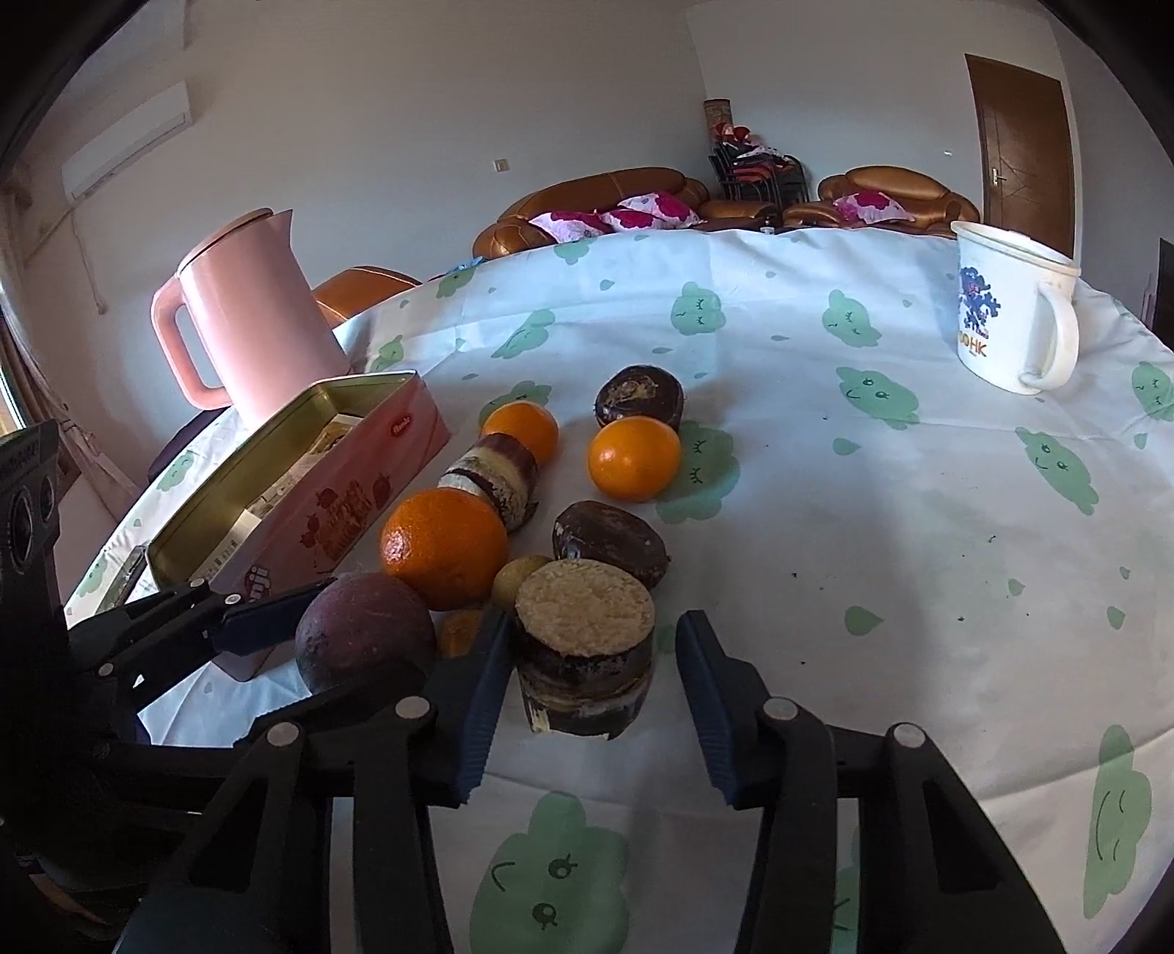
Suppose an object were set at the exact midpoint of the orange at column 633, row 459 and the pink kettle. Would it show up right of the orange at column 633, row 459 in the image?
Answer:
No.
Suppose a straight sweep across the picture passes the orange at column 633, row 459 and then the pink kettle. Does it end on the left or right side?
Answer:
Left.
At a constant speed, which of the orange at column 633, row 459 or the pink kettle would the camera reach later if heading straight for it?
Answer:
The pink kettle.
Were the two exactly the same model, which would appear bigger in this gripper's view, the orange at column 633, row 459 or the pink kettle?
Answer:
The orange.
